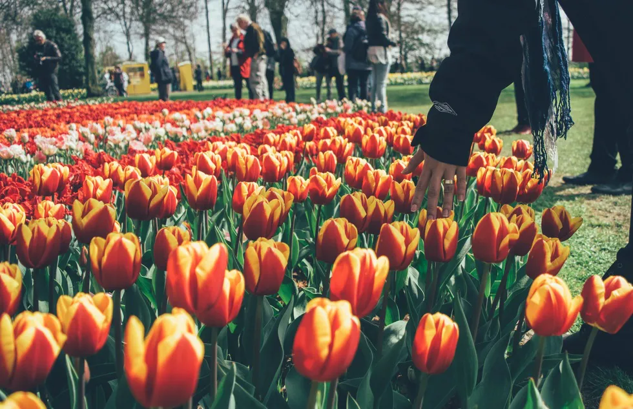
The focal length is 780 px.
### How long do you think the shoe at x=588, y=179 is, in m? Return JSON.
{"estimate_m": 0.27}

### Tell me the distance from the camera to the shoe at x=588, y=179. Give it in m. Return JSON.
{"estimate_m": 4.15}

